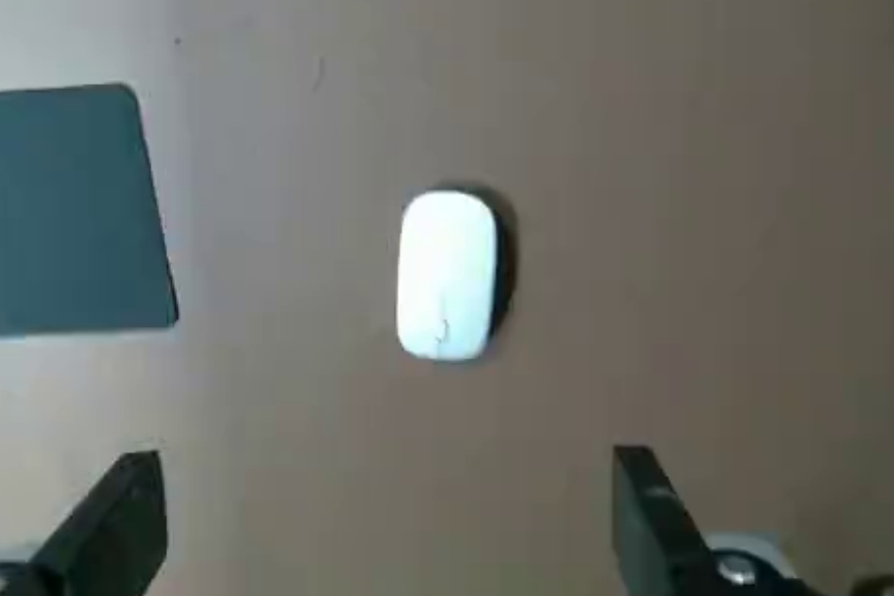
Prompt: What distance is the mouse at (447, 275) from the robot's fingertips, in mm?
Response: 301

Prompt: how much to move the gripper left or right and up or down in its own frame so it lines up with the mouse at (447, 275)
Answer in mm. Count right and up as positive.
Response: (15, -32)

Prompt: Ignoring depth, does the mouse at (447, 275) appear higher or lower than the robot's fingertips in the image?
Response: higher

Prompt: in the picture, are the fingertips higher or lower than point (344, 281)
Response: lower

